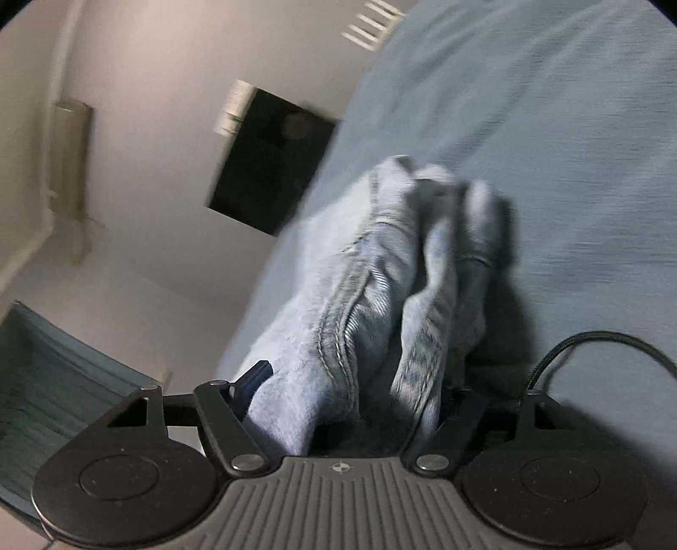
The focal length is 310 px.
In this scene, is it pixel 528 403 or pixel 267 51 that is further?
pixel 267 51

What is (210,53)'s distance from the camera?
4.165 feet

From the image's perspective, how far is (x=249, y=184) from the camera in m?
1.638

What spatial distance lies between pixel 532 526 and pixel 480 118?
0.278 m

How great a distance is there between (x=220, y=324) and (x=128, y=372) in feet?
2.884

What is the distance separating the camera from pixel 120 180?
1.804m

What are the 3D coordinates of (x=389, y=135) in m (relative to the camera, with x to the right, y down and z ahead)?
(0.065, -0.223, 0.402)

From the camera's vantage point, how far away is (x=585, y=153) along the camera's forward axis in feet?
0.387

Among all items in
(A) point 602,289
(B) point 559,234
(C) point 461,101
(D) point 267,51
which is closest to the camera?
(A) point 602,289

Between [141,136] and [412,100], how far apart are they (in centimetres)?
203.8

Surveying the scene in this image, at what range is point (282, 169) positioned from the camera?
1591 mm

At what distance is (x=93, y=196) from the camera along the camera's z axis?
1883 mm

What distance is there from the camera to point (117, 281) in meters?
2.211

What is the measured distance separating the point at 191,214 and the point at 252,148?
765 millimetres

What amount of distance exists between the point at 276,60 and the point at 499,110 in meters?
1.618

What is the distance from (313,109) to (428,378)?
1.727 metres

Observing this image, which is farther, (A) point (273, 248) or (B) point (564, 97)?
(A) point (273, 248)

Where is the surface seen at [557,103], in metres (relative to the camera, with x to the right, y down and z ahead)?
(0.138, -0.124, 0.143)

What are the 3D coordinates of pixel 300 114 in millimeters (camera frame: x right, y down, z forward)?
(-214, -904, 1395)

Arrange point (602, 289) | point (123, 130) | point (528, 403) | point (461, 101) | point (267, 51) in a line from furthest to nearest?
point (123, 130), point (267, 51), point (461, 101), point (602, 289), point (528, 403)

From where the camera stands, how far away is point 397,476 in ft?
0.185

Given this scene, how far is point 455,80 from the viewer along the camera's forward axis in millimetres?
274
